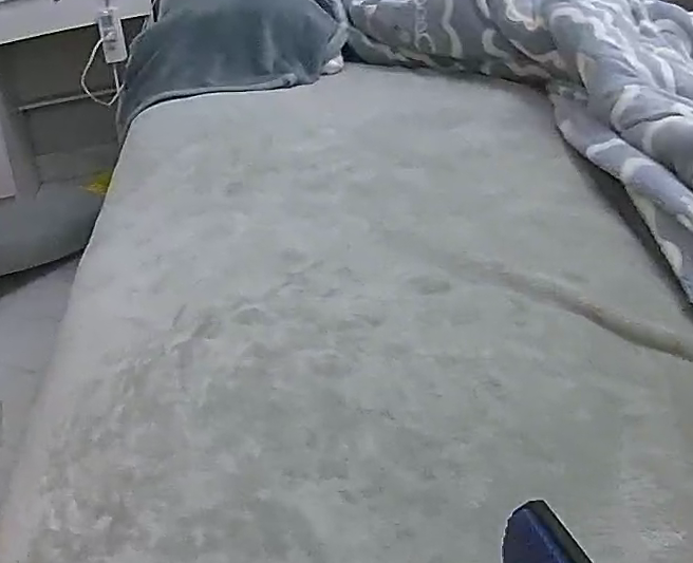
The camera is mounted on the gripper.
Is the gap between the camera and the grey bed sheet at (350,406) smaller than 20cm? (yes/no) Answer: no
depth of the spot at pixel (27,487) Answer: 31.4cm
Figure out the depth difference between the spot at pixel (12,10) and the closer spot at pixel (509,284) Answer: 98.0cm
